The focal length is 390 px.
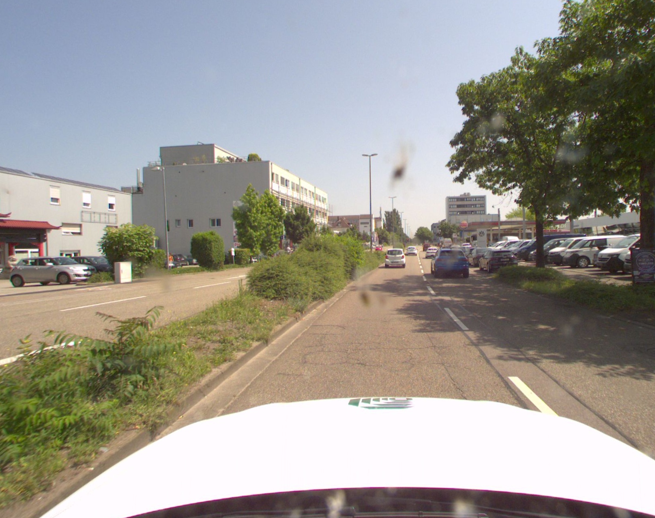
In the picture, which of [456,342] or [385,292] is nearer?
[456,342]

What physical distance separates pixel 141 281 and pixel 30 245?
19450 mm

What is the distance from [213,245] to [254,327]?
2460 centimetres

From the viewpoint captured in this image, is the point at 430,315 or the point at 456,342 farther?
the point at 430,315

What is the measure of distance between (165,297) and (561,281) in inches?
582

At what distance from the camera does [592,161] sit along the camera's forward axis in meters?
10.0

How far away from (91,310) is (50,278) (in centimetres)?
1334

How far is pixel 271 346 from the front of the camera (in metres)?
6.64

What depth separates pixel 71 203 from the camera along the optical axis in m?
43.9

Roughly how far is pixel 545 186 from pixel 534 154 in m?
2.21

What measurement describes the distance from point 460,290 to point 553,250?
16.5 m

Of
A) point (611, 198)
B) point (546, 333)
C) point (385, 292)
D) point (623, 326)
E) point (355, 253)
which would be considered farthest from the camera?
point (355, 253)

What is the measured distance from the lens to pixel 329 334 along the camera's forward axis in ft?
24.3

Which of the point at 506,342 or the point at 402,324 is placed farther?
the point at 402,324

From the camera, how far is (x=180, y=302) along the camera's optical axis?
1165 cm

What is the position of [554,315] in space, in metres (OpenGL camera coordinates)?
(5.39, -1.33, -8.75)

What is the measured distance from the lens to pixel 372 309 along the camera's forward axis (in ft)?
33.6

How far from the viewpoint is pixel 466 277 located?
19935mm

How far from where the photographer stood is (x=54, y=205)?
42.1 m

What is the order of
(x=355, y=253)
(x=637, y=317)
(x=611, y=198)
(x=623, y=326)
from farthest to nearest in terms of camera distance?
(x=355, y=253), (x=611, y=198), (x=637, y=317), (x=623, y=326)

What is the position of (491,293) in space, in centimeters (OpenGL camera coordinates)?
(595, -122, -1352)

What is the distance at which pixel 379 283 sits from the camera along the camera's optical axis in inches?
723

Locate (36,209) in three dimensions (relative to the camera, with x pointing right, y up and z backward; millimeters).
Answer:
(-26706, 4593, -40282)
